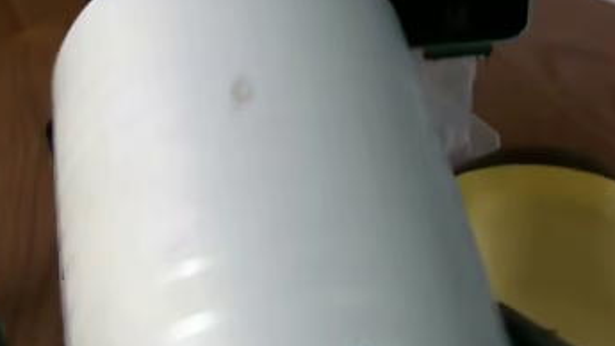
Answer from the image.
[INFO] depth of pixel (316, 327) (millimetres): 68
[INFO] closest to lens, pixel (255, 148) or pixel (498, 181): pixel (255, 148)
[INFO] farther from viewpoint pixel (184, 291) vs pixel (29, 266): pixel (29, 266)
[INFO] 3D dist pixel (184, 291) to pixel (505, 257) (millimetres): 359
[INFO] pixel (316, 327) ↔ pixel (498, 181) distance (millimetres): 376
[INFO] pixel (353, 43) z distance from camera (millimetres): 94
